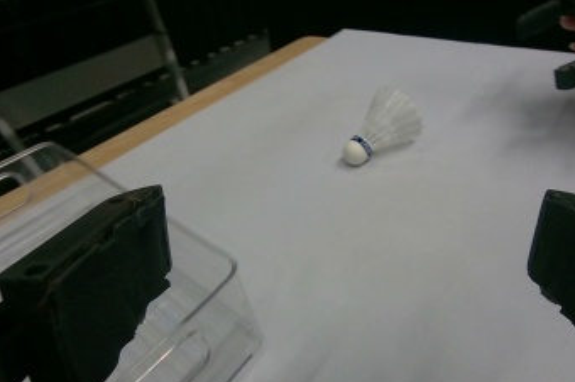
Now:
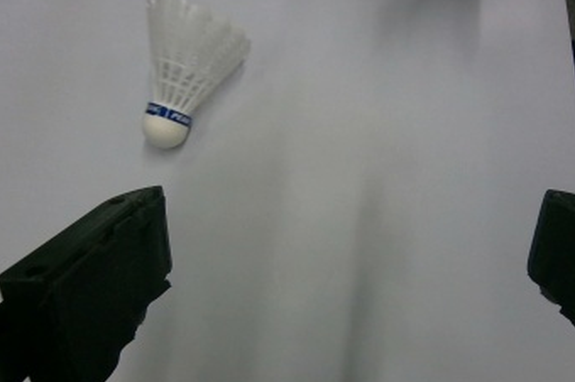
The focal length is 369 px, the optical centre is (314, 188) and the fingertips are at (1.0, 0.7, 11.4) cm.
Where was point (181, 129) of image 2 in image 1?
[365, 155]
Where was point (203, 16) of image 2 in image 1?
[404, 100]
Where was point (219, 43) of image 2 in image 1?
[405, 117]
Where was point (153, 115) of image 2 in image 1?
[354, 141]
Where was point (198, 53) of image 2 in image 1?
[393, 118]
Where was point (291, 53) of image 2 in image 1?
[446, 145]
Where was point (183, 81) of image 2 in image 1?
[378, 129]
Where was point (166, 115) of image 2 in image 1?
[361, 143]
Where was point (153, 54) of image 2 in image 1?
[368, 113]
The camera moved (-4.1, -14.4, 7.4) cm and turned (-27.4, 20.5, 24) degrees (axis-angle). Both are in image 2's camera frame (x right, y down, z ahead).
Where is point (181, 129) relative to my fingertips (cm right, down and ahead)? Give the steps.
Match in image 1: (365, 155)
Lens distortion: small
Corrected for the turn = (365, 155) rotated by (27.4, -20.5, -24) degrees = (164, -39)
Disparity in y = -39 - 129 = -168 px
Pixels from centre = -39 - 188 = -227 px
Depth = (focal length * move down - pixels from centre * move ahead) / disparity = (369 * (-14.4) - (-227) * 7.4) / (-168) = (-5313.6 - (-1679.8)) / (-168) = -3633.8 / (-168) = 21.6 cm
Right of the camera = (x - centre x) * depth / focal length = (181 - 314) * 21.6 / 369 = -7.8 cm
Down from the camera = (y - centre y) * depth / focal length = (129 - 188) * 21.6 / 369 = -3.5 cm
Offset = (right, down, depth) - fingertips = (-7.8, -3.5, 21.6) - (1.0, 0.7, 11.4) = (-8.8, -4.2, 10.2) cm
If I closed now, would that point be between the fingertips? no
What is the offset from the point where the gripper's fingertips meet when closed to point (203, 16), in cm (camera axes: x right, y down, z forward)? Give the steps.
Match in image 1: (404, 100)
Lens distortion: small
Corrected for the turn = (404, 100) rotated by (27.4, -20.5, -24) degrees = (176, -136)
Disparity in y = -136 - 16 = -152 px
Pixels from centre = -136 - 188 = -324 px
Depth = (focal length * move down - pixels from centre * move ahead) / disparity = (369 * (-14.4) - (-324) * 7.4) / (-152) = (-5313.6 - (-2397.6)) / (-152) = -2916 / (-152) = 19.2 cm
Right of the camera = (x - centre x) * depth / focal length = (203 - 314) * 19.2 / 369 = -5.8 cm
Down from the camera = (y - centre y) * depth / focal length = (16 - 188) * 19.2 / 369 = -8.9 cm
Offset = (right, down, depth) - fingertips = (-5.8, -8.9, 19.2) - (1.0, 0.7, 11.4) = (-6.8, -9.6, 7.8) cm
If I closed now, would that point be between the fingertips? no
